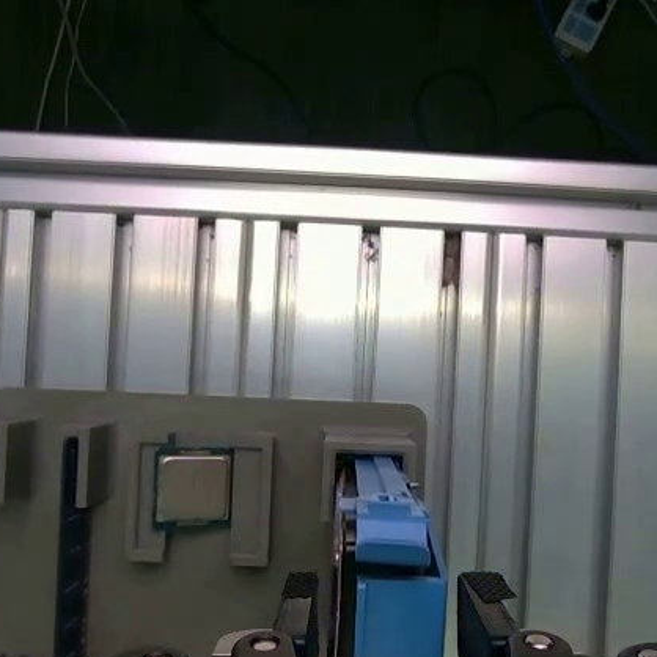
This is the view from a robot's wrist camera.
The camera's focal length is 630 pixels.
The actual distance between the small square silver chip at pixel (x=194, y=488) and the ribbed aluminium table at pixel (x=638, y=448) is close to 21.4 cm.
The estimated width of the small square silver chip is 3.2 cm.
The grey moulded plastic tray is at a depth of 29.0 cm.
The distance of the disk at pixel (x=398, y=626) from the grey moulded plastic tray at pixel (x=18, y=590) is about 22.9 cm.
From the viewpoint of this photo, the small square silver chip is 28.3 cm away.
